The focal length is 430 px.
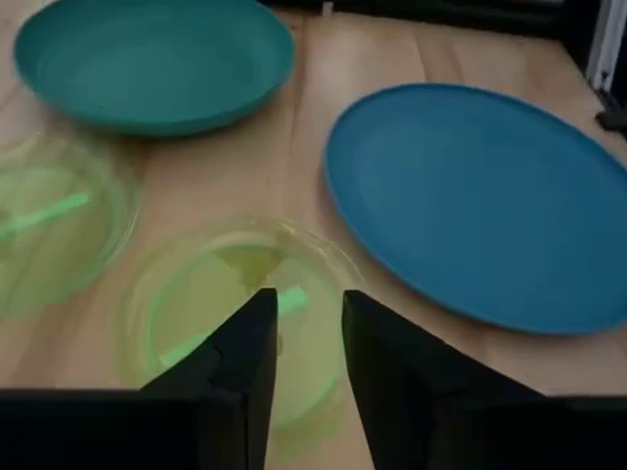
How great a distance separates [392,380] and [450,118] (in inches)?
14.98

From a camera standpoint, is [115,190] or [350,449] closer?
[350,449]

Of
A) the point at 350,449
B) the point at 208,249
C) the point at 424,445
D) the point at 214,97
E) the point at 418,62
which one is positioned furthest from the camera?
the point at 418,62

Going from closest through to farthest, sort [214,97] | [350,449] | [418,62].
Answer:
[350,449] < [214,97] < [418,62]

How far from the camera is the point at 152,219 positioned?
0.310 m

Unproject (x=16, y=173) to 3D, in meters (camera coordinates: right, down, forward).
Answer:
(-0.236, -0.049, 0.317)

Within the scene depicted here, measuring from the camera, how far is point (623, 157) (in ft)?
1.356

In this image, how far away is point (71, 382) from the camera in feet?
0.744

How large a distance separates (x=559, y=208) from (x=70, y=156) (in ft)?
1.334

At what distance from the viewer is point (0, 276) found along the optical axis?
26.0 centimetres

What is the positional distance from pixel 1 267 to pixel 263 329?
27.0cm

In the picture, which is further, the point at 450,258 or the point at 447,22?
the point at 447,22

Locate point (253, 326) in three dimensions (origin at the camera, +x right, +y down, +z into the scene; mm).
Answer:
(-12, 18, 80)

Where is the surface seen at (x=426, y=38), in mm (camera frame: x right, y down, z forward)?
(137, -241, 533)

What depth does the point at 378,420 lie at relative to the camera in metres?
0.081

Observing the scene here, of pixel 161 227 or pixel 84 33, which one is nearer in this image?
pixel 161 227

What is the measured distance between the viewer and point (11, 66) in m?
0.405

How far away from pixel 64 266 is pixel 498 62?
0.502 m

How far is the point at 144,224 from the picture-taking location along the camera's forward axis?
0.305m

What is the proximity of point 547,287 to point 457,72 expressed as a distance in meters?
0.281

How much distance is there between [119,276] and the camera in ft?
0.899

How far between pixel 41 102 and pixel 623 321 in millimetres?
499

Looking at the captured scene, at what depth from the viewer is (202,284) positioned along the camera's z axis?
0.925 ft
